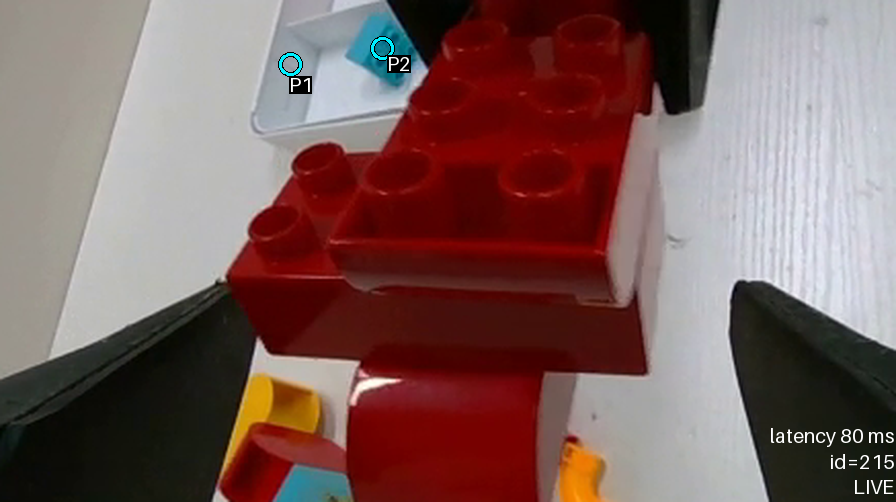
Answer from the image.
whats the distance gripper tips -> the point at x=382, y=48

around 34.8 cm

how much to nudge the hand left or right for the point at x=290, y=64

left 14.2 cm

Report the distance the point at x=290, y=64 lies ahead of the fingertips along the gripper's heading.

around 32.5 cm

